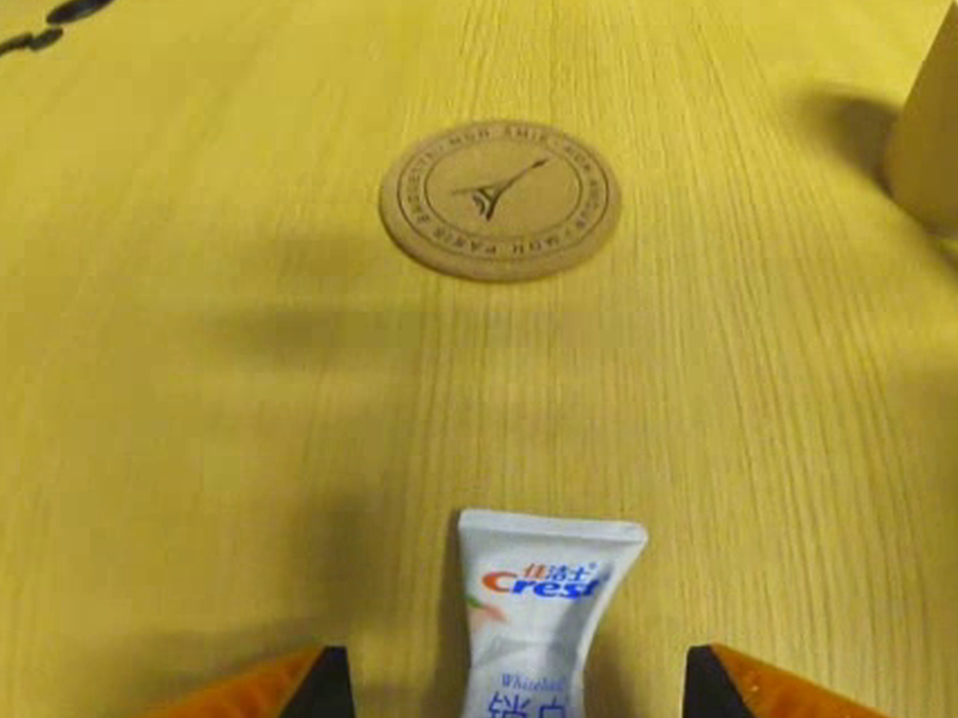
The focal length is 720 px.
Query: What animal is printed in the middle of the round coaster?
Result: It isn't an animal; the coaster has a picture of the Eiffel Tower in the middle.
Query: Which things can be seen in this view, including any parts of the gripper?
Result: toothpaste tube, round coaster, wooden table, gripper fingers, partial objects at the edges
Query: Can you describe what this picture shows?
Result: A white Crest tube lies between two orange and black gripper fingers on a yellowish wood-grain table, with a round brown coaster farther back.
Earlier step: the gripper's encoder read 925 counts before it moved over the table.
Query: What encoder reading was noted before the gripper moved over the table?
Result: 925 counts
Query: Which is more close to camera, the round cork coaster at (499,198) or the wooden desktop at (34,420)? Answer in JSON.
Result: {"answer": "wooden desktop"}
